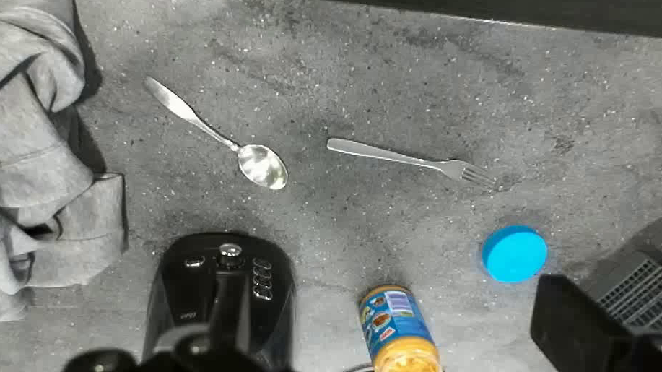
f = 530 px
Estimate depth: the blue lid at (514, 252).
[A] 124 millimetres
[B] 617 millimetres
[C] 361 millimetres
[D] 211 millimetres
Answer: B
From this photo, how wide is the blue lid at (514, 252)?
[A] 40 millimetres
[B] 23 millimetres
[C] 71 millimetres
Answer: C
